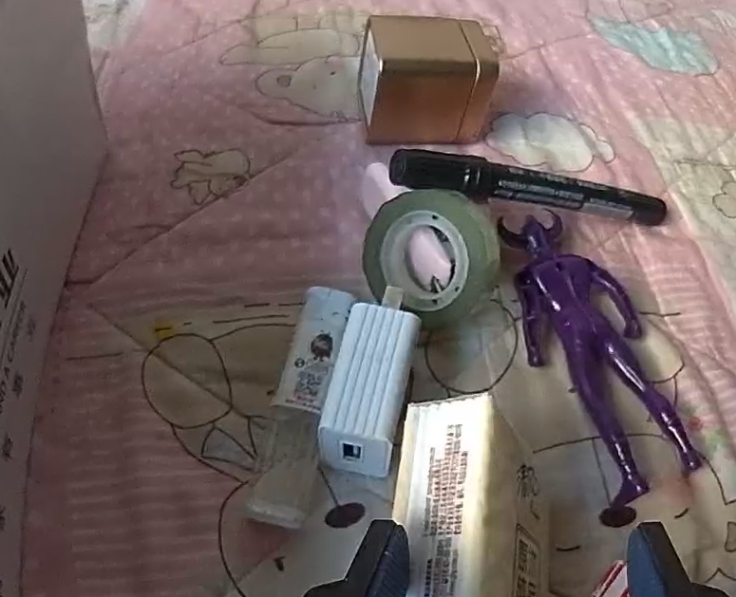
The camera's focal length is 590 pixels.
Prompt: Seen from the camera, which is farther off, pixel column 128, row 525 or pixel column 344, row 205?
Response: Pixel column 344, row 205

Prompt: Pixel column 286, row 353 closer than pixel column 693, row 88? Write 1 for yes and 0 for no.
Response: 1

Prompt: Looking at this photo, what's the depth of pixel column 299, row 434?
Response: 177mm

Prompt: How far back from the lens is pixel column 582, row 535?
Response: 163mm

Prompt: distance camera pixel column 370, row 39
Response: 239mm

